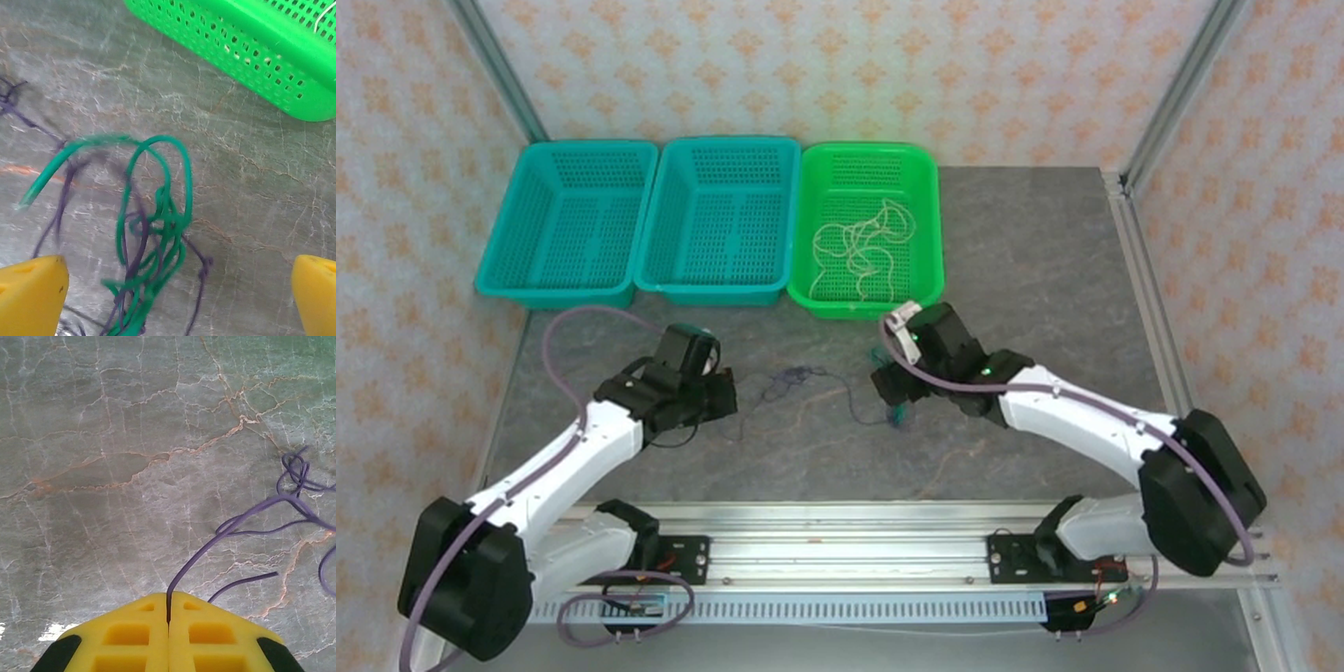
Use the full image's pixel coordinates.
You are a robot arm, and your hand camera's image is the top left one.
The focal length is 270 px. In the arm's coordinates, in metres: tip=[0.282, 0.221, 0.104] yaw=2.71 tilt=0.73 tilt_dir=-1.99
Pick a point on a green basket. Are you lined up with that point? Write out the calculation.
Green basket: at (268, 63)
Going straight down, the gripper lands at: (180, 257)
Offset right in the picture ≈ 0.049 m
Offset up in the picture ≈ 0.105 m
Picture right, in the arm's axes = (cos(yaw), sin(yaw)) = (cos(2.71), sin(2.71)) = (-0.908, 0.418)
Picture up, in the arm's axes = (-sin(yaw), cos(yaw)) = (-0.418, -0.908)
Move = offset right × picture right + offset up × picture up = 0.049 × (-0.908, 0.418) + 0.105 × (-0.418, -0.908) = (-0.088, -0.075) m
Target = tip + move = (0.282, 0.221) + (-0.088, -0.075) = (0.194, 0.146) m
Length of the move = √((-0.088)² + (-0.075)²) = 0.116 m
Lined up (within 0.02 m)? 0.116 ≥ 0.02, so no
